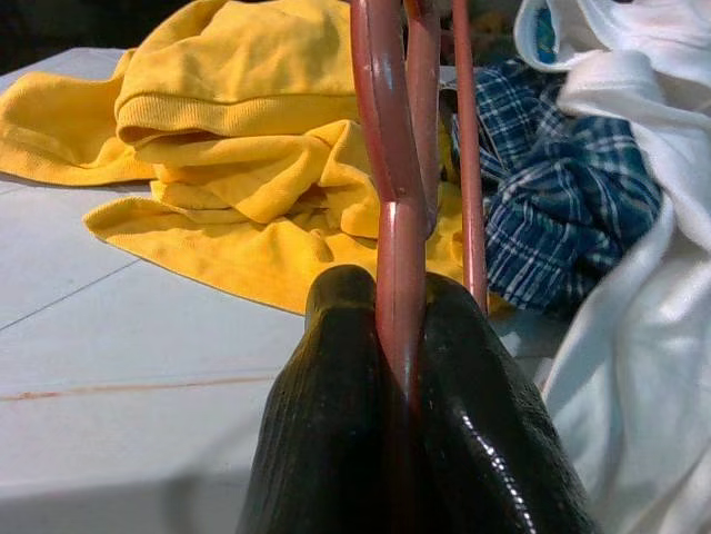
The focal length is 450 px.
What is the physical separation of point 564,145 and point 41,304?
225mm

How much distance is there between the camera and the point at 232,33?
0.782ft

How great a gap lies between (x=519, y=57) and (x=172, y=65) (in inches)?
7.40

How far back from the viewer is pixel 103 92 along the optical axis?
283 mm

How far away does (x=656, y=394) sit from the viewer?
15.5 centimetres

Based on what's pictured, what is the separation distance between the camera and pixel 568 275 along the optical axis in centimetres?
16.8

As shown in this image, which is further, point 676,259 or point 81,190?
point 81,190

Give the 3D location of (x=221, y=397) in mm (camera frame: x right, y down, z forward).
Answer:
(-46, 44, 153)

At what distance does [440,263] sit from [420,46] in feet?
0.398

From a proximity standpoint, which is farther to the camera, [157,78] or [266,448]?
[157,78]

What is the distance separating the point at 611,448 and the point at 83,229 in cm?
25.7

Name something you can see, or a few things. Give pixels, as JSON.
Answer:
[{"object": "dark red hanger", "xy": [397, 189]}]

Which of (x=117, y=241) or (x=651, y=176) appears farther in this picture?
(x=117, y=241)

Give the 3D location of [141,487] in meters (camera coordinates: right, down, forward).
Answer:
(-0.061, 0.063, 0.127)

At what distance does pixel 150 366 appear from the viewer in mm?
160

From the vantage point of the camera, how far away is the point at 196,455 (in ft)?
0.440

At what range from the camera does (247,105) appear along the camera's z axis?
230 mm

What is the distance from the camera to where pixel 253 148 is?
0.739 ft
